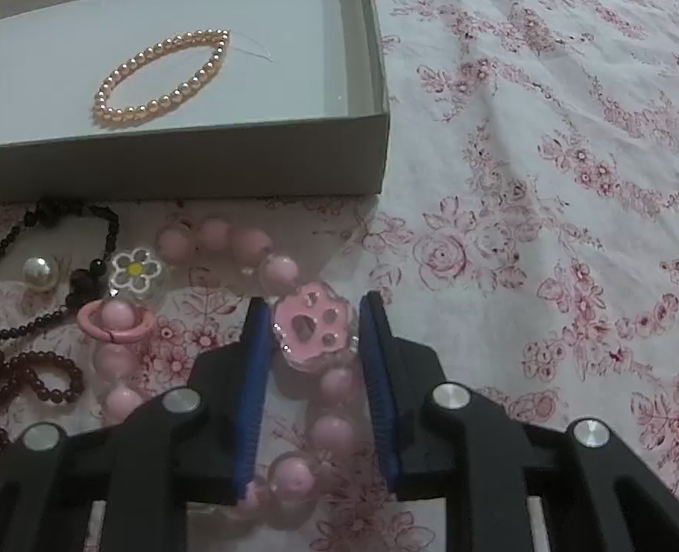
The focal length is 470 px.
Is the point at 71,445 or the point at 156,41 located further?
the point at 156,41

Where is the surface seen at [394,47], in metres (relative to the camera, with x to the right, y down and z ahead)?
(0.027, -0.107, 0.202)

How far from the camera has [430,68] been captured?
7.60 inches

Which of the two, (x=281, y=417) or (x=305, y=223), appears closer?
(x=281, y=417)

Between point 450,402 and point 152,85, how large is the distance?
0.598 ft

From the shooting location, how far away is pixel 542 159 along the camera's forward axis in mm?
164

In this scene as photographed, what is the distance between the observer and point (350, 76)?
0.608ft

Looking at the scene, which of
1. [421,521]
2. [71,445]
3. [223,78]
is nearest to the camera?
[71,445]

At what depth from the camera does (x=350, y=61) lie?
190 millimetres

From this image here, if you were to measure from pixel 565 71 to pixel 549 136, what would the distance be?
54 millimetres

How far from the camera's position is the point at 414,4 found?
0.738 ft

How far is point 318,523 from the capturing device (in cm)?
10.6

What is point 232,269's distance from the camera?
0.142m

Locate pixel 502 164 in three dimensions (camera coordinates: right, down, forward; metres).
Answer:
(0.061, -0.040, 0.162)

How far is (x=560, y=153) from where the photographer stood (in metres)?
0.166

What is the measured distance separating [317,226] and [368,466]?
76mm

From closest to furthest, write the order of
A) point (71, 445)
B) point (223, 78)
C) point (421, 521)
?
point (71, 445) < point (421, 521) < point (223, 78)

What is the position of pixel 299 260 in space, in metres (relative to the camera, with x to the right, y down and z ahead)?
(-0.012, -0.005, 0.143)

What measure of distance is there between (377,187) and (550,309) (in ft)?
0.225

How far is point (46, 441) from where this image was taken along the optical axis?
0.213 ft

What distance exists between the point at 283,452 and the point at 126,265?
0.074 metres

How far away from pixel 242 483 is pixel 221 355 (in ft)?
0.109

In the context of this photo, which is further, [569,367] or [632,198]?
[632,198]
